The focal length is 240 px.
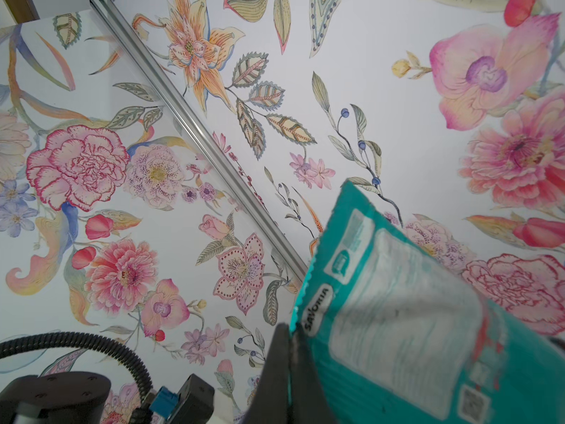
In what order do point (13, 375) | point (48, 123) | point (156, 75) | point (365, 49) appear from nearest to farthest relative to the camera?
point (365, 49) → point (13, 375) → point (48, 123) → point (156, 75)

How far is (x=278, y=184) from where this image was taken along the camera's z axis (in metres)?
0.519

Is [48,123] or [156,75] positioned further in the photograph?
[156,75]

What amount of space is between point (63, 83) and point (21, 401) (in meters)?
0.526

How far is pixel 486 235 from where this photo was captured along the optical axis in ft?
0.964

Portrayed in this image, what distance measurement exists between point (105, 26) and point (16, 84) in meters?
0.207

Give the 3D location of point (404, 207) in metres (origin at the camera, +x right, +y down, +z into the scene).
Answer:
(0.180, -0.007, 0.347)

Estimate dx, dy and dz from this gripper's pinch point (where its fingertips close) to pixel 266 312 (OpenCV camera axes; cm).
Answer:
(-4.3, 19.5, 53.1)

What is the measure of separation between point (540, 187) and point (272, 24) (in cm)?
35.1

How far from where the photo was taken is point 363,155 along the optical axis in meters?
0.338

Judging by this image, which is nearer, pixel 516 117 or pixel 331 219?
pixel 331 219

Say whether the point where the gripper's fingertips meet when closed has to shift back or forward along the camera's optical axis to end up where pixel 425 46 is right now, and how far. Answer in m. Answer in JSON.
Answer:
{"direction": "forward", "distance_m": 0.122}

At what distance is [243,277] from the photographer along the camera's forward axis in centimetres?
60.7

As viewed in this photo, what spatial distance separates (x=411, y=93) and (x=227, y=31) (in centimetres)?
28.7

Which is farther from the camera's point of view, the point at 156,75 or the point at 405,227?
the point at 156,75

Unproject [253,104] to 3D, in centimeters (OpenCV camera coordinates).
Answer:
(-5.1, -18.1, 41.7)

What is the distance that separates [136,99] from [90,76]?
86 millimetres

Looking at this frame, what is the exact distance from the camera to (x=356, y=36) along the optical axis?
251 mm

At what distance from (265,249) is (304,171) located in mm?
278

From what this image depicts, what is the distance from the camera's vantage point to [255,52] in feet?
1.141

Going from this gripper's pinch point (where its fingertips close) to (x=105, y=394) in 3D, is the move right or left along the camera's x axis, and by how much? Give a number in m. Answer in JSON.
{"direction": "left", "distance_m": 0.145}

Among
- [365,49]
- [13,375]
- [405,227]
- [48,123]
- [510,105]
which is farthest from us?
[48,123]

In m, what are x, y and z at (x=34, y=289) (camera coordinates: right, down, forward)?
(-0.426, 0.124, 0.420)

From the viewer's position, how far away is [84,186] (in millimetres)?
468

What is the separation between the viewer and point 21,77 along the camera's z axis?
1.427ft

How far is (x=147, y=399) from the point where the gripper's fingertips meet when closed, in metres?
0.182

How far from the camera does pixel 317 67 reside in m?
0.301
